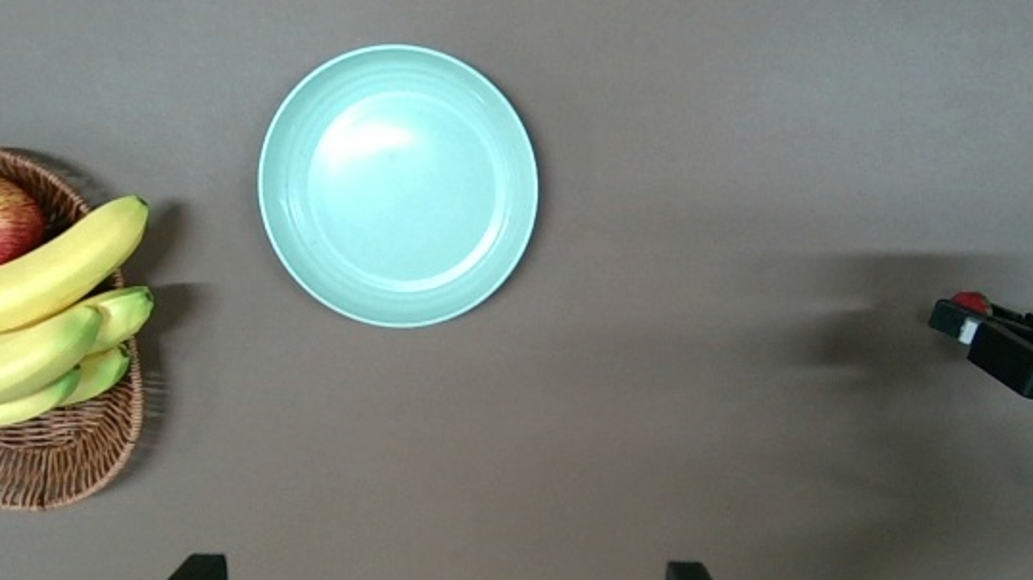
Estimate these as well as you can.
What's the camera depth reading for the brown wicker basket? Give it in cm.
approx. 58.7 centimeters
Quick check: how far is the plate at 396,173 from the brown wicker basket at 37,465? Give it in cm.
approx. 37.0 centimeters
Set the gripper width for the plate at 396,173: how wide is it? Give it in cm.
approx. 19.7 centimeters
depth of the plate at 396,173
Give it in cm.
approx. 54.3 centimeters
